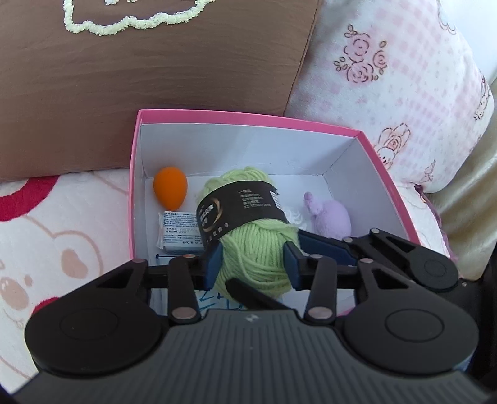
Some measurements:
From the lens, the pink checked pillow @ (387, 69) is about 244 mm away.
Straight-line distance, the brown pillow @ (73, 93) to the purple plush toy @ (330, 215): 315 mm.
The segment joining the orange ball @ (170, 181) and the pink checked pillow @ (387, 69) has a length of 316 mm.
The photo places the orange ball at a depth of 242 mm.
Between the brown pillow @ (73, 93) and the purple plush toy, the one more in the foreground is the brown pillow.
